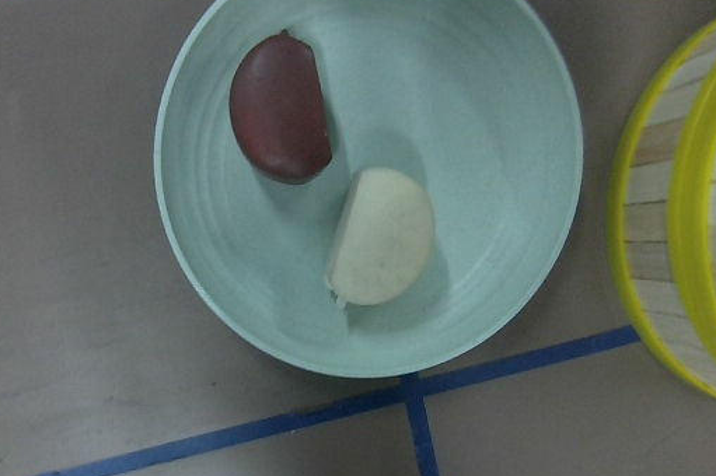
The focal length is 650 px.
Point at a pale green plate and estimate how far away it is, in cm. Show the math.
Position in the image: (447, 87)
Edge pixels: (156, 183), (579, 183)
Apparent size = 579 - 156 = 423 px
Real size: about 19.6 cm
Depth = focal length * real size / apparent size = 650 * 19.6 / 423 = 30.1 cm
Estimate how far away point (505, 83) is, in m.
0.31
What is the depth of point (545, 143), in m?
0.31
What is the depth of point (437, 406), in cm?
34.2
